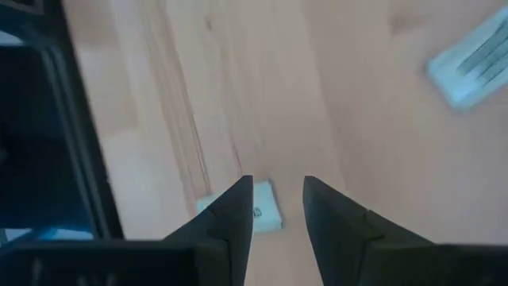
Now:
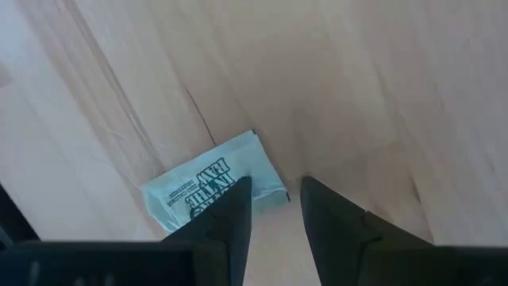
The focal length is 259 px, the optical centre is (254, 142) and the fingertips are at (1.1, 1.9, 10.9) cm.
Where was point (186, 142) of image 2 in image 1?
[228, 179]
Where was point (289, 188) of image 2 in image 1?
[284, 220]
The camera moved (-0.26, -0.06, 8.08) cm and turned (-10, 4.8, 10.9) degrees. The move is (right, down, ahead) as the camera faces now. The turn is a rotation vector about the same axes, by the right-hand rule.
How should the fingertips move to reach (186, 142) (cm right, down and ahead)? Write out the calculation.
Match in image 1: (228, 179)
Lens distortion: small
With the camera's turn undone = (228, 179) rotated by (10, -4.8, -10.9) degrees = (210, 140)
Disparity in x = 210 - 186 = 24 px
Pixels from centre = 210 - 254 = -44 px
Depth = (focal length * move right - pixels from centre * move ahead) / disparity = (259 * (-0.26) - (-44) * 8.08) / 24 = (-67.34 - (-355.52)) / 24 = 288.18 / 24 = 12.0 cm
Right of the camera = (x - centre x) * depth / focal length = (186 - 254) * 12.0 / 259 = -3.2 cm
Down from the camera = (y - centre y) * depth / focal length = (142 - 142) * 12.0 / 259 = 0.0 cm
From the fingertips = (right, down, depth) - fingertips = (-3.2, 0.0, 12.0) - (1.1, 1.9, 10.9) = (-4.3, -1.9, 1.1) cm
Between the fingers? no
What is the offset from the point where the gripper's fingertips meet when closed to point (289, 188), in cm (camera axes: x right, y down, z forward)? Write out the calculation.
Match in image 1: (284, 220)
Lens distortion: small
With the camera's turn undone = (284, 220) rotated by (10, -4.8, -10.9) degrees = (271, 168)
Disparity in y = 168 - 188 = -20 px
Pixels from centre = 168 - 142 = 26 px
Depth = (focal length * move down - pixels from centre * move ahead) / disparity = (259 * (-0.06) - 26 * 8.08) / (-20) = (-15.54 - 210.08) / (-20) = -225.62 / (-20) = 11.3 cm
Right of the camera = (x - centre x) * depth / focal length = (289 - 254) * 11.3 / 259 = 1.5 cm
Down from the camera = (y - centre y) * depth / focal length = (188 - 142) * 11.3 / 259 = 2.0 cm
From the fingertips = (right, down, depth) - fingertips = (1.5, 2.0, 11.3) - (1.1, 1.9, 10.9) = (0.4, 0.1, 0.4) cm
Between the fingers? yes
